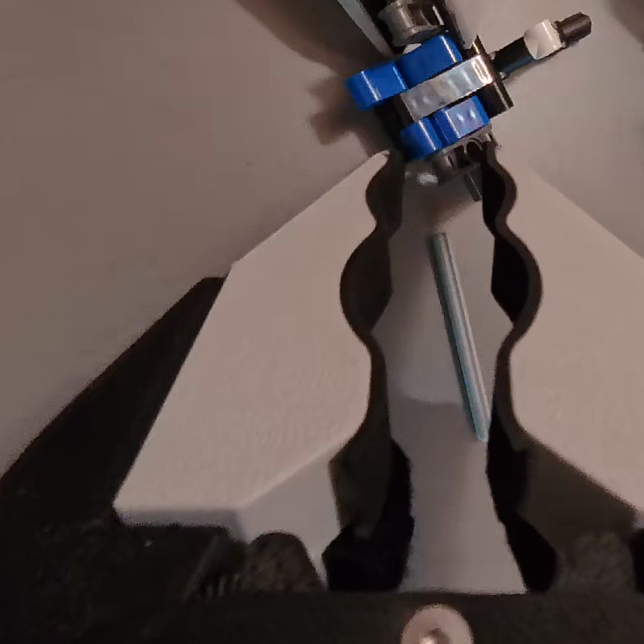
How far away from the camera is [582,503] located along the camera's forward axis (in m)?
0.067

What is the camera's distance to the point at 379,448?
7.9cm

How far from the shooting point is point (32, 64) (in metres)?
0.146

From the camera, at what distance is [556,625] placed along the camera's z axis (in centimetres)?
5.3

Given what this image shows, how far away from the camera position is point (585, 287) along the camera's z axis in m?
0.086

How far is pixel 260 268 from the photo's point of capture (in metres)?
0.099
